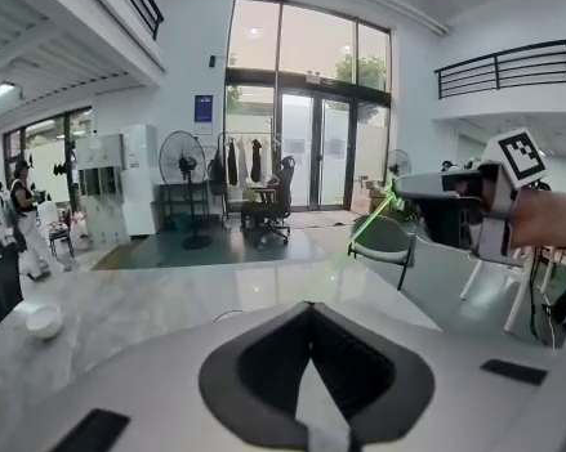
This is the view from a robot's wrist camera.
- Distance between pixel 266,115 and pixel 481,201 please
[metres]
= 3.71
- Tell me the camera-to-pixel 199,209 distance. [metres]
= 3.20
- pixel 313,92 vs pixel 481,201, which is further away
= pixel 313,92
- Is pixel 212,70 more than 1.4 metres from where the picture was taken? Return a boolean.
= True
